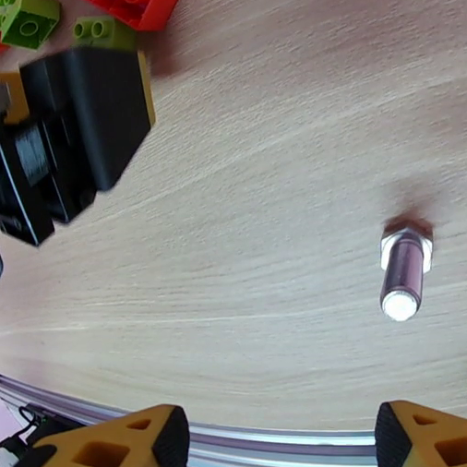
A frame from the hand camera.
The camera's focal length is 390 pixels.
Which vertical edge of the frame is not the closest one to the green lego @ [106, 32], right or left? Format: JSON
Answer: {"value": "right"}
If one person said the green lego @ [106, 32] is left of the green brick @ [29, 20] and another said the green brick @ [29, 20] is left of the green lego @ [106, 32], which claim would be wrong, the first claim or the second claim? Format: JSON
Answer: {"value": "the first claim"}
If someone said the camera shows the green brick @ [29, 20] on the gripper's left, would you agree or disagree? Format: JSON
Answer: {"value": "agree"}
